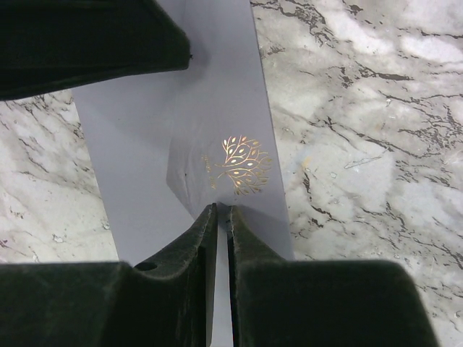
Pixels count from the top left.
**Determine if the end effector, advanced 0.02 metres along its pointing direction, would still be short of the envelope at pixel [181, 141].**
Yes.

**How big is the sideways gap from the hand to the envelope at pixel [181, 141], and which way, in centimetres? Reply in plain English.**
The side offset from the fingertips to the envelope at pixel [181, 141] works out to 2.2 centimetres to the left.

